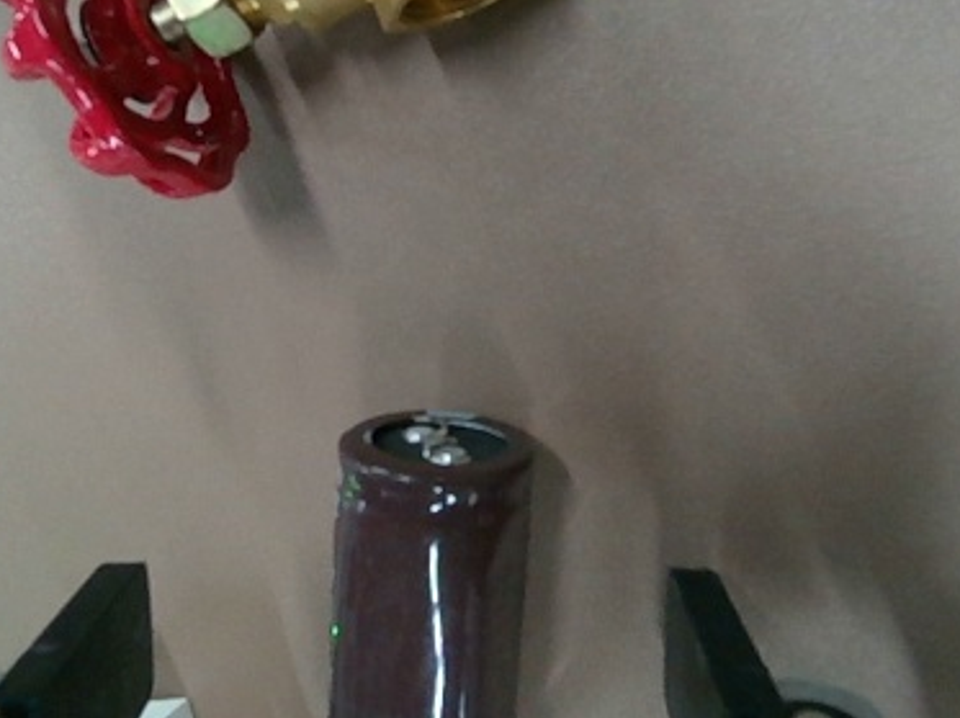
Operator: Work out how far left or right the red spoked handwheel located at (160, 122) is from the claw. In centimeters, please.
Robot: Left by 3.5 cm.
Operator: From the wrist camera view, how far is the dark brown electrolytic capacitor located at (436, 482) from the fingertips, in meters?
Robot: Approx. 0.035 m.
